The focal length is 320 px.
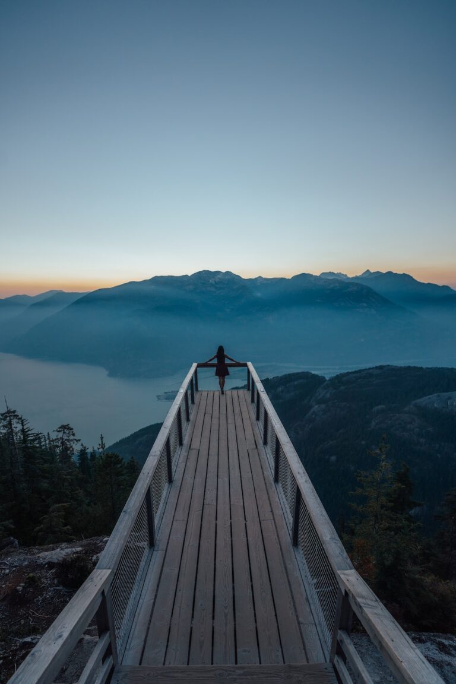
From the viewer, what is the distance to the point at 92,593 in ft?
6.00

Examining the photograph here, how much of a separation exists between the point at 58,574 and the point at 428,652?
5.04m

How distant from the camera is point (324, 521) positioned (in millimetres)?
2674

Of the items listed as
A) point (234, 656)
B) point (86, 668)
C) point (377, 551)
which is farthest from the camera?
point (377, 551)

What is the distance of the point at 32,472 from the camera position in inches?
1049

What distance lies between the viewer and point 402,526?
22.1 meters

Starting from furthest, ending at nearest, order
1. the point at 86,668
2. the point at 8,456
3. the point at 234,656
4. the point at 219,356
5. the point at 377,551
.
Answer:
the point at 8,456 > the point at 377,551 > the point at 219,356 > the point at 234,656 > the point at 86,668

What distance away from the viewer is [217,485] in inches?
196

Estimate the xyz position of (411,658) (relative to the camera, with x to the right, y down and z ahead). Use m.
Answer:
(0.81, 1.39, 1.43)

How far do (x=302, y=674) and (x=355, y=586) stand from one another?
2.93 feet

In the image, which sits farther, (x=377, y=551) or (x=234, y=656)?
(x=377, y=551)

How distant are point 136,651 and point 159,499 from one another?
1.82 meters

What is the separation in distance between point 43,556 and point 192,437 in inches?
129

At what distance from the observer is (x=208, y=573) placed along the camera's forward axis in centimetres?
328

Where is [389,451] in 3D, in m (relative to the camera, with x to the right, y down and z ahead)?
(36.17, 24.49, 72.38)

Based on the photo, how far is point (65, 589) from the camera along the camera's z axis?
482 centimetres

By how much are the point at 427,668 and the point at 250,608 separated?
74.6 inches

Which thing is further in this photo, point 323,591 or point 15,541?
point 15,541

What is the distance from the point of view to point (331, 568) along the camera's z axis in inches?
97.3

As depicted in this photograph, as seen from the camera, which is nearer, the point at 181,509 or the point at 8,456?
the point at 181,509

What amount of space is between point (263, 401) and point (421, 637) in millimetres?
3540

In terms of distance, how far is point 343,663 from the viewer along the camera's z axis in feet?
6.98

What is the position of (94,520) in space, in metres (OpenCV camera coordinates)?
(-10.26, 13.73, 24.92)
